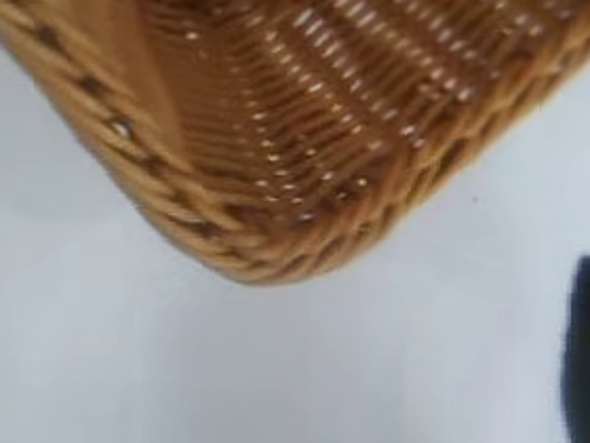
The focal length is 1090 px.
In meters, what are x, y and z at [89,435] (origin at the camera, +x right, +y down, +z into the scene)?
(-0.067, 0.069, 0.362)

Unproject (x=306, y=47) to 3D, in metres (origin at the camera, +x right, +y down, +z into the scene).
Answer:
(0.003, -0.048, 0.297)

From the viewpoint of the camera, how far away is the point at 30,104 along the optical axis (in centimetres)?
29.3

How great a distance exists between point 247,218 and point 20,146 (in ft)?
0.27

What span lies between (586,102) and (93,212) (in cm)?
18.8

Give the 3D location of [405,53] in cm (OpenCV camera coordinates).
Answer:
(2.9, -4.4, 28.1)

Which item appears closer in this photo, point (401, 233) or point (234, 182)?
point (234, 182)

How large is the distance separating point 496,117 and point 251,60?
0.07 meters

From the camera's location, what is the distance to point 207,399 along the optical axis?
15.11 inches

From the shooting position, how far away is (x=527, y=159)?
39.8 centimetres

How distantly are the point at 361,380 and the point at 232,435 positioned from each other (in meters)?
0.05

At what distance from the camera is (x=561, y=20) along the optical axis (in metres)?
0.27

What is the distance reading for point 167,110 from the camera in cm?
25.1

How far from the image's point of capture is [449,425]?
448 millimetres

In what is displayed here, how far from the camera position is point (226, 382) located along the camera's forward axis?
1.259ft

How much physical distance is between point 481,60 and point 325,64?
0.144ft

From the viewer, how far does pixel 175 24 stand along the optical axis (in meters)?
0.30

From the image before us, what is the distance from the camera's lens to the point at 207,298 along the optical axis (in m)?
0.35

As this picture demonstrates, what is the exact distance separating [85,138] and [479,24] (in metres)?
0.11
